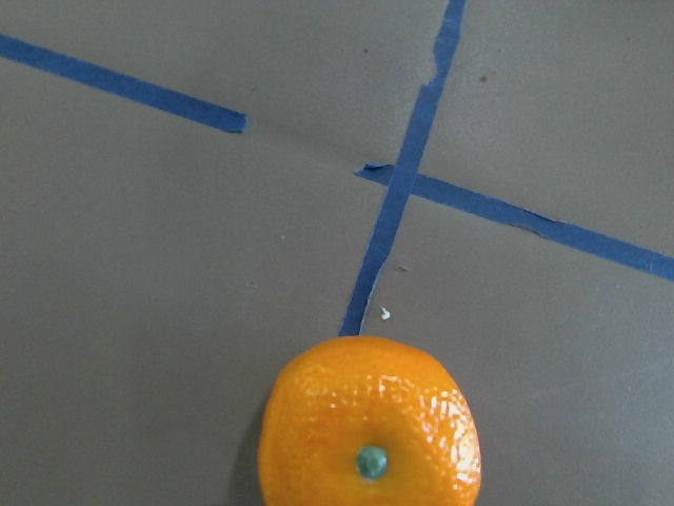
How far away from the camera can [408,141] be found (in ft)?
0.698

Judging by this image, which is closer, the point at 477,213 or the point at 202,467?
the point at 202,467

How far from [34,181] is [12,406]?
0.296ft

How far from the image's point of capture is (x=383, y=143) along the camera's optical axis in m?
0.212

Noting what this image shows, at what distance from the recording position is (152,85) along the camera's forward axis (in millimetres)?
211

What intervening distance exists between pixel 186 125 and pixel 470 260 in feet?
0.439

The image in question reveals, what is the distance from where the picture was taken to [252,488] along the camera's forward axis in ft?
0.619

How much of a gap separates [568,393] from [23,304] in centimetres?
22.3

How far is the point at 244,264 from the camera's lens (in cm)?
20.1

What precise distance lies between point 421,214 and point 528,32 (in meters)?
0.101

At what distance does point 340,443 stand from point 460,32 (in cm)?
18.4

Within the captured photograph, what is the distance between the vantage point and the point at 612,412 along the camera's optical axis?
199 millimetres

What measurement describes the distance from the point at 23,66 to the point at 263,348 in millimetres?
159

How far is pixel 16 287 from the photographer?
0.641 ft

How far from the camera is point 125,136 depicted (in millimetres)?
207

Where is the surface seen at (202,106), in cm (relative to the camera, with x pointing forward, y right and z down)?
(21.0, -5.9, -6.2)

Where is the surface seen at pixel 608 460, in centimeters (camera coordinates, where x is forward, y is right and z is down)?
(19.6, 10.9, 8.4)

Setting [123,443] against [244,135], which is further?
[244,135]

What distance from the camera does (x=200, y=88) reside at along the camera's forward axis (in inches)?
8.33

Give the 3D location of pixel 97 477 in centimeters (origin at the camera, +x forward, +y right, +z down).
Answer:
(18.6, -9.2, 8.6)

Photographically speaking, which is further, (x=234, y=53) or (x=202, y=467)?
(x=234, y=53)
